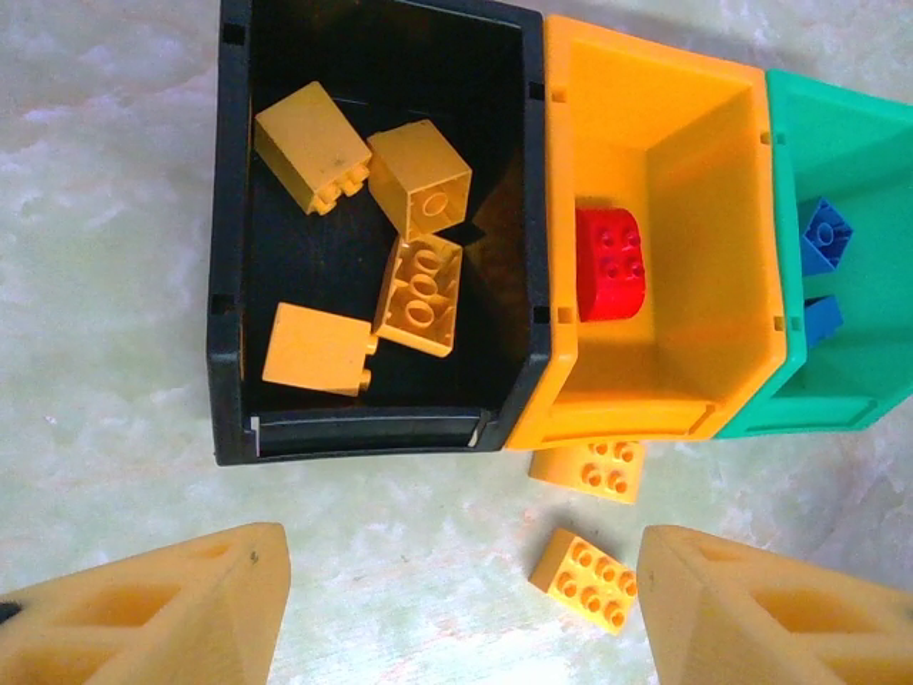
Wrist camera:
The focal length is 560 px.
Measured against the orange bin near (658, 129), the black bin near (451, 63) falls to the left in the image.
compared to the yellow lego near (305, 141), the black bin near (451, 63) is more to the right in this shot.
